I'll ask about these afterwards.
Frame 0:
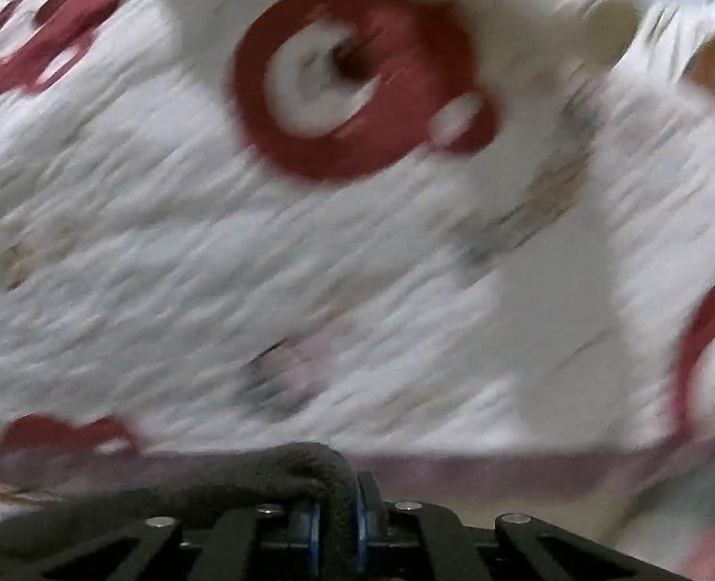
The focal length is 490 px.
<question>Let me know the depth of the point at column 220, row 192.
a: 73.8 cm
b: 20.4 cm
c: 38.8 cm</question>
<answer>c</answer>
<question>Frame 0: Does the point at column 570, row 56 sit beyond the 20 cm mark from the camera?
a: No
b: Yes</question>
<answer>b</answer>
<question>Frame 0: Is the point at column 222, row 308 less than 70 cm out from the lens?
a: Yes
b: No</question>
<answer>a</answer>
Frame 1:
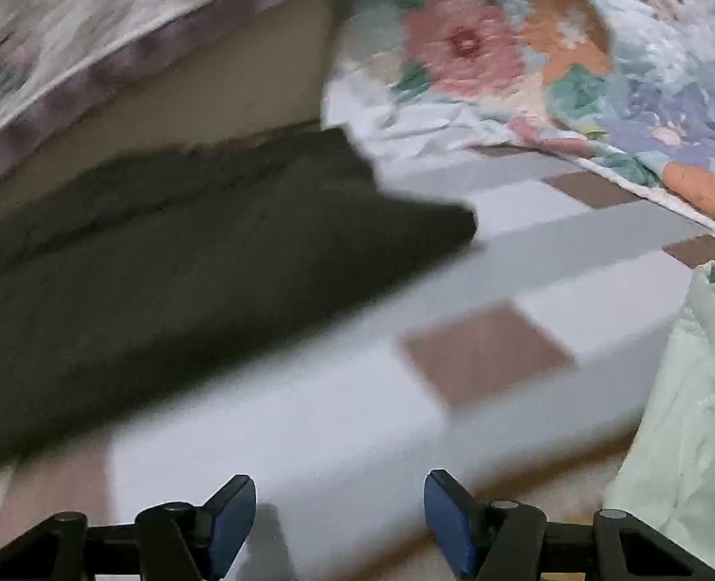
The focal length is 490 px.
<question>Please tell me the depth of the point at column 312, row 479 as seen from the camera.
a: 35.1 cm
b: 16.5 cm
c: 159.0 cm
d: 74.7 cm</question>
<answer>b</answer>
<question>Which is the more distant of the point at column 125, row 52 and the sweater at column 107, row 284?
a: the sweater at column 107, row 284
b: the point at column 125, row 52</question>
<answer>b</answer>
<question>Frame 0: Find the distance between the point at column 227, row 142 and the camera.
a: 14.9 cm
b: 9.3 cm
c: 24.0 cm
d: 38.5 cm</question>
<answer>d</answer>
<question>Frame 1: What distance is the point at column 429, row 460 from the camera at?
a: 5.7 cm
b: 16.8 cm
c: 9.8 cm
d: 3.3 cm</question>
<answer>b</answer>
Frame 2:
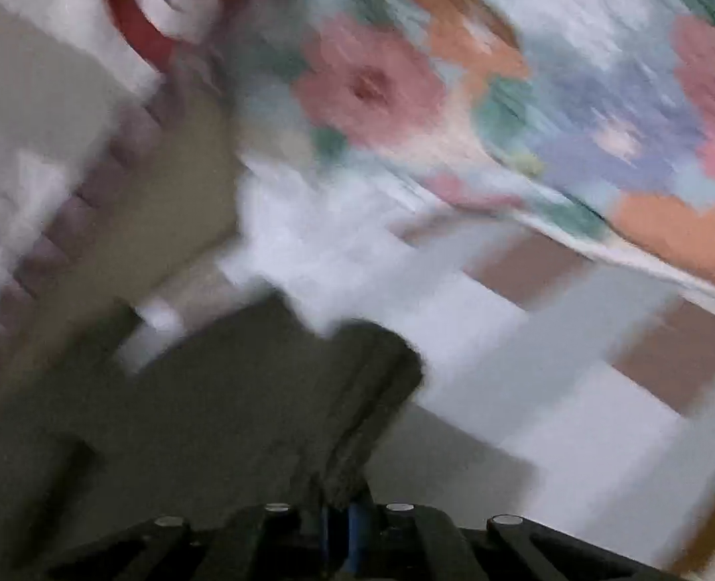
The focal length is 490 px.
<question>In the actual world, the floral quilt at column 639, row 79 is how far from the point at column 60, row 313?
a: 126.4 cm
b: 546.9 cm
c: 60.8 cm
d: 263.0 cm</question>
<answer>c</answer>
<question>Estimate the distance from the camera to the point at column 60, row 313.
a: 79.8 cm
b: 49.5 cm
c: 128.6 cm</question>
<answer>b</answer>
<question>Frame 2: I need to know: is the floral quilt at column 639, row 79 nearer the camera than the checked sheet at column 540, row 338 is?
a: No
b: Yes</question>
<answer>a</answer>
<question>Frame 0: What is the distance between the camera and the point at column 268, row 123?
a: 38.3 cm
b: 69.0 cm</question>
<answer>a</answer>
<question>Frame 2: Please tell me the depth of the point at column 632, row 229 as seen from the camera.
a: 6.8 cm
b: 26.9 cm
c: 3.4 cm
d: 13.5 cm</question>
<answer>b</answer>
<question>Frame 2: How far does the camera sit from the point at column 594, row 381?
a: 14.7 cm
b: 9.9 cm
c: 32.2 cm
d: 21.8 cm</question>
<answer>d</answer>
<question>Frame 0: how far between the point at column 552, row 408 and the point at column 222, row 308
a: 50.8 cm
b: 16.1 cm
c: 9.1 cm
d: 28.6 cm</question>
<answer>d</answer>
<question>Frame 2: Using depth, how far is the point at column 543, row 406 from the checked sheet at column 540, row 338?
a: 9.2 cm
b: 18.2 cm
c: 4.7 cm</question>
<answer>c</answer>
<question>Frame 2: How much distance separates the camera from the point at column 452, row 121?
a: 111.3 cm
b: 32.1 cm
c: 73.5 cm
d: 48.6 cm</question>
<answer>d</answer>
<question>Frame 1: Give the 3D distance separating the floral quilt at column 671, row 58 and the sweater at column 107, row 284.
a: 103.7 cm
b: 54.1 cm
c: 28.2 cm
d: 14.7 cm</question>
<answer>b</answer>
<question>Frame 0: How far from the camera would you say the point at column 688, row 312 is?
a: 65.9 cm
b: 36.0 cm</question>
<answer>b</answer>
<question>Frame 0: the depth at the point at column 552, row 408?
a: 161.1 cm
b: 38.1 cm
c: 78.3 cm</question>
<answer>b</answer>
